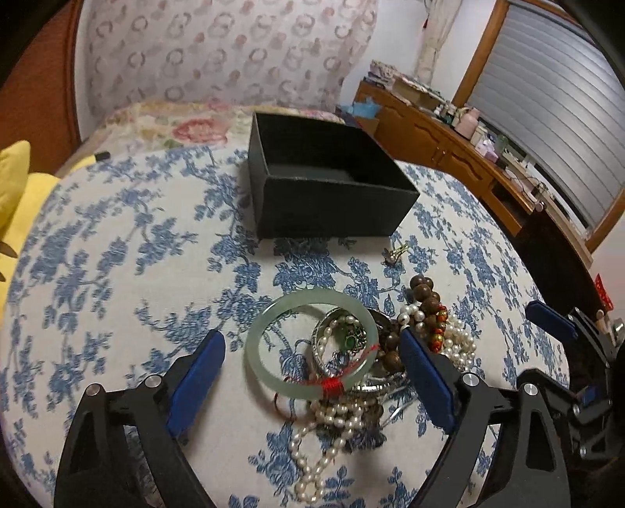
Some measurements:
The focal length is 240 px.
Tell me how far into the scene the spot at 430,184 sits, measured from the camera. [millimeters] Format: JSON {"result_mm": 343}
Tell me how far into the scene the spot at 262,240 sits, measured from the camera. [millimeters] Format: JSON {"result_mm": 181}
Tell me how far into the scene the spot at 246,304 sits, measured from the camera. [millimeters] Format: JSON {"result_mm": 147}
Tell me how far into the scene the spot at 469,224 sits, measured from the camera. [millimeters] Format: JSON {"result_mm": 306}
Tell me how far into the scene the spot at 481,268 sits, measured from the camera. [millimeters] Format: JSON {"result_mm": 249}
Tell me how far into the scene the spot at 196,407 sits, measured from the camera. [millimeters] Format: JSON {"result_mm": 74}
